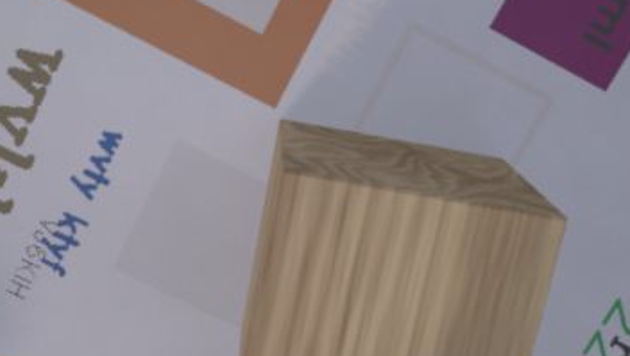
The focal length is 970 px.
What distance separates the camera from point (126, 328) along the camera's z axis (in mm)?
181

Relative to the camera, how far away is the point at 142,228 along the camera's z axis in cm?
17.7

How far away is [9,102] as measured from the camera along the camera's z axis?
0.560ft

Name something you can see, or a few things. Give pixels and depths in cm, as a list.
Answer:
- block [392,297]: 13.9 cm

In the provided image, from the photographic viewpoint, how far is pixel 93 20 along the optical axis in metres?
0.168
